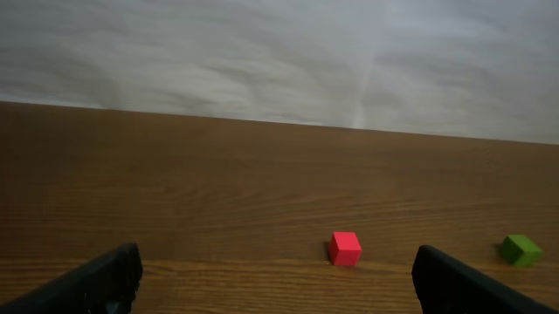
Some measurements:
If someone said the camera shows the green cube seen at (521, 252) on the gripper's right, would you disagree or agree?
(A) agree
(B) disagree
A

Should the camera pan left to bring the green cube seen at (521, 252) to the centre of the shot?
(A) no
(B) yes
A

